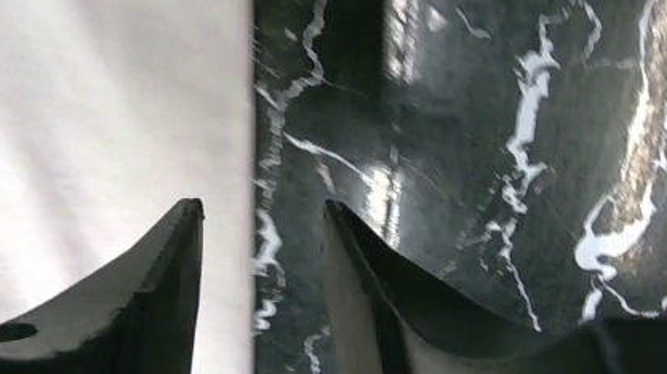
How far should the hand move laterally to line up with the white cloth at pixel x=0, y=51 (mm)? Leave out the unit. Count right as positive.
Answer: -82
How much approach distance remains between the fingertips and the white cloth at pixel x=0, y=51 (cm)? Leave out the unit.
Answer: 6.6
